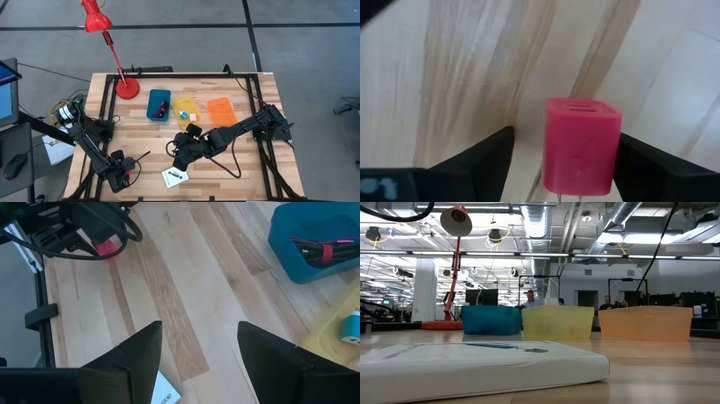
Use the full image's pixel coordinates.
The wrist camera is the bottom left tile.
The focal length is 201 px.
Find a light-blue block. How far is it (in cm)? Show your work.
Location: (358, 330)
Endpoints: (357, 345), (358, 307)
Span in the image = sqrt((358 - 357)^2 + (345 - 307)^2) = 38 px
True span ≈ 5.4 cm
Distance from the camera = focal length * true span / span in the image = 201 * 5.4 / 38 = 28.6 cm
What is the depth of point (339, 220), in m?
0.378
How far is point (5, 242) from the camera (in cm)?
44.6
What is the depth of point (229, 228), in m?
0.399
